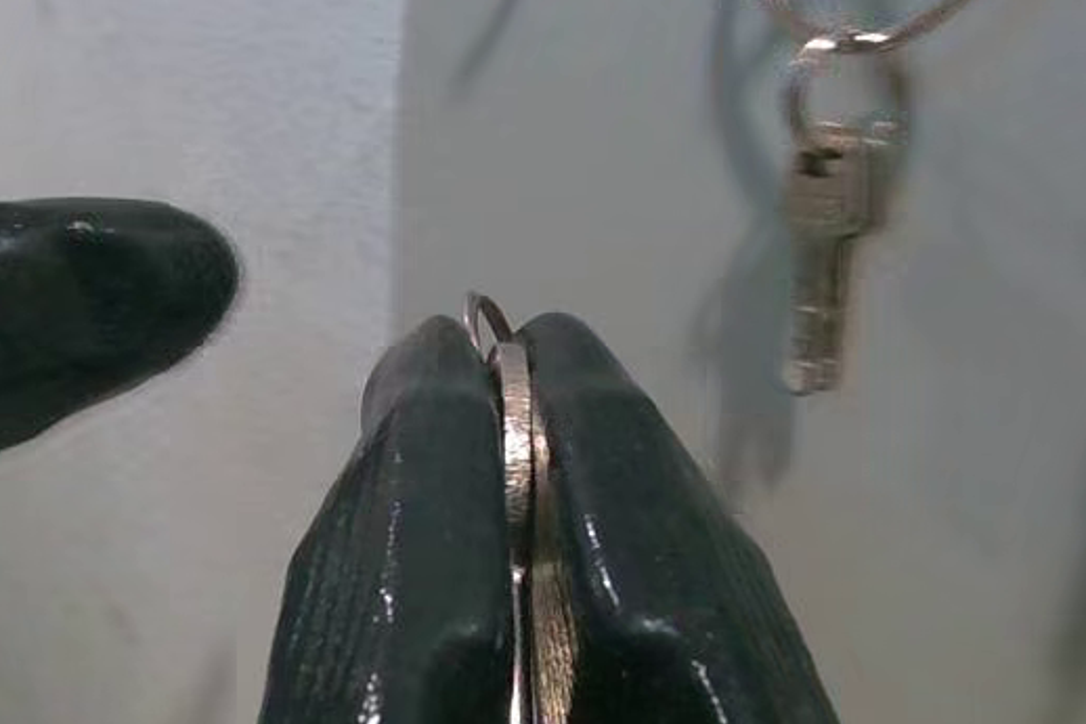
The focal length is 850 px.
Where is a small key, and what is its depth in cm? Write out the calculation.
Location: (827, 185)
Edge pixels: (828, 389), (831, 125)
Span in the image = √((831 − 828)² + (389 − 125)²) = 264 px
Physical span ≈ 4.0 cm
Distance from the camera = focal length × physical span / span in the image = 850 × 4.0 / 264 = 12.9 cm
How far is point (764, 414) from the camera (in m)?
0.141
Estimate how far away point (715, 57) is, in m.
0.137
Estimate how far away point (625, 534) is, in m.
0.063
